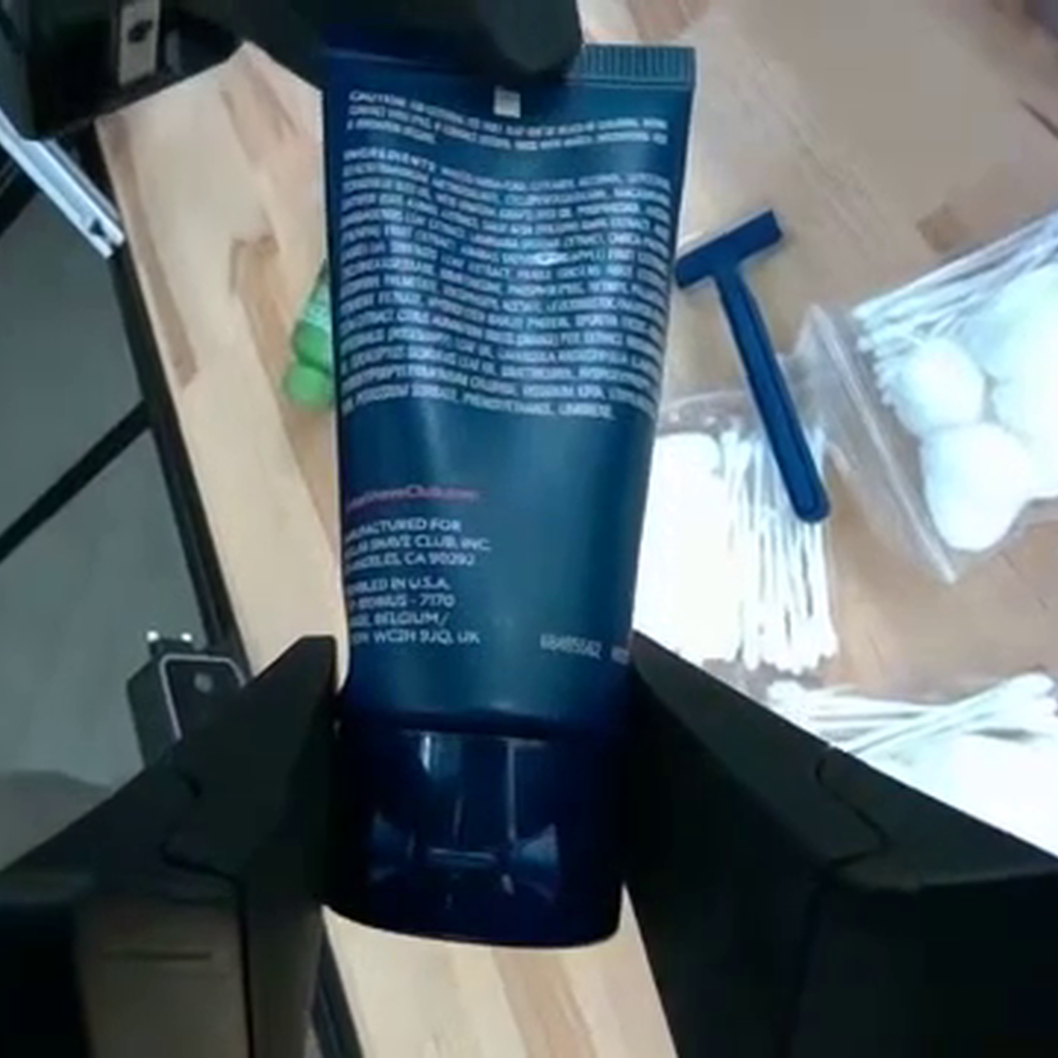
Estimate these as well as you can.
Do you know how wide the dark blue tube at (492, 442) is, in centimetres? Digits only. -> 3.0
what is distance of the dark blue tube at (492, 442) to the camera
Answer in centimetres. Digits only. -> 9.1
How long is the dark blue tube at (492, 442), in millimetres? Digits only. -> 82
